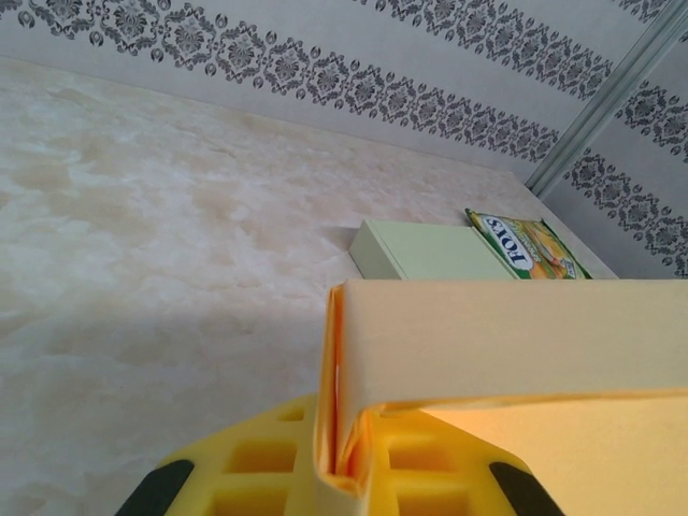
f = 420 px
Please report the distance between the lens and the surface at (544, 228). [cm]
59.5 cm
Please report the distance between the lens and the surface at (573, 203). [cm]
81.1 cm
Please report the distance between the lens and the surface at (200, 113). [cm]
49.9 cm
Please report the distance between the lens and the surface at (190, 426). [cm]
23.3 cm
